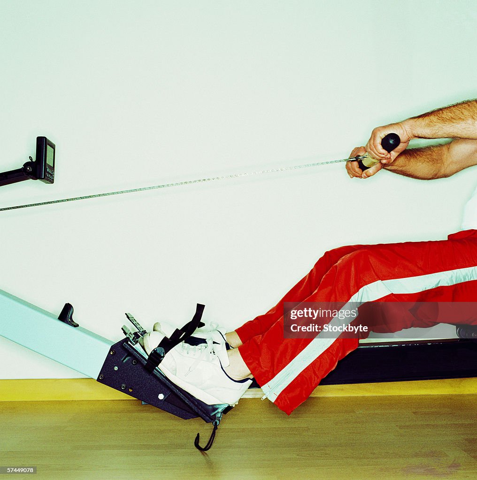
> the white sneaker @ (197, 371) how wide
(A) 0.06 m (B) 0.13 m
B
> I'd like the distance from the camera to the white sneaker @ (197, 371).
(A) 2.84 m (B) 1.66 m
B
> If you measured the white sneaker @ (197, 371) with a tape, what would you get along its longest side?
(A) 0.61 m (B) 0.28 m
B
